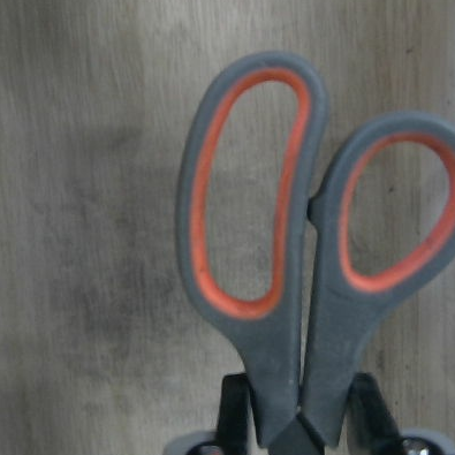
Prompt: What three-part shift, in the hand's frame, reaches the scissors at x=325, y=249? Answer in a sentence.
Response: The TCP reaches the scissors at x=325, y=249 after a tool-frame translation of 0.005 m right, 0.052 m up and 0.021 m back.

